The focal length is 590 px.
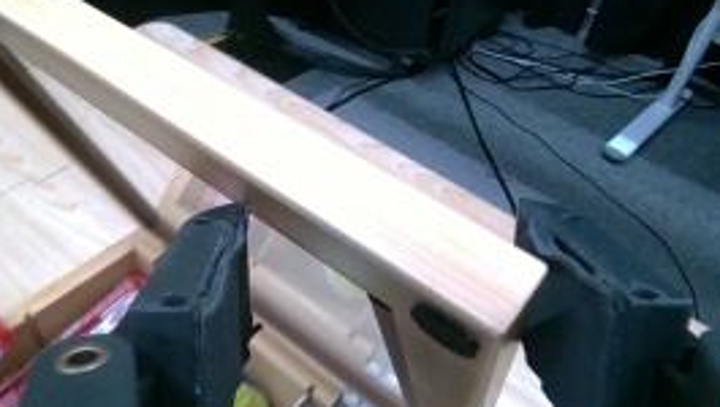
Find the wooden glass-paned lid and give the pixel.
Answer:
(302,169)

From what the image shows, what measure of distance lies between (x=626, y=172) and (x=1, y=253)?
156.5 cm

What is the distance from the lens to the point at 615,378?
7.3 cm

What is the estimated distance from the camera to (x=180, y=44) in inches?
25.46

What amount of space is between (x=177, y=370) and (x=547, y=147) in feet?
5.561

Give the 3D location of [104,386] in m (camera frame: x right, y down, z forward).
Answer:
(-0.027, 0.019, 0.060)

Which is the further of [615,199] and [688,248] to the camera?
[615,199]

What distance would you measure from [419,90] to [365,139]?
51.08 inches

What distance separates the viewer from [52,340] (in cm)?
31.7

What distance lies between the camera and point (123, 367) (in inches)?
2.47

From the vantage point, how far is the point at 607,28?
6.600 ft

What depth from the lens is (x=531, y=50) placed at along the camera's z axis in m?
2.062

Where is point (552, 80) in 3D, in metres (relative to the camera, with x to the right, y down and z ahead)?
(0.619, -0.398, 1.929)

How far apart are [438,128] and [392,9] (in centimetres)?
36.7

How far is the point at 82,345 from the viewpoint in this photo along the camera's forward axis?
0.066 meters

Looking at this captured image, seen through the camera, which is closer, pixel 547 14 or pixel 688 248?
pixel 688 248

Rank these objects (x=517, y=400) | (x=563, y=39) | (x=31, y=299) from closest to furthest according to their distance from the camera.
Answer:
(x=31, y=299) → (x=517, y=400) → (x=563, y=39)

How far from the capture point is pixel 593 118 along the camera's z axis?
1.802 meters
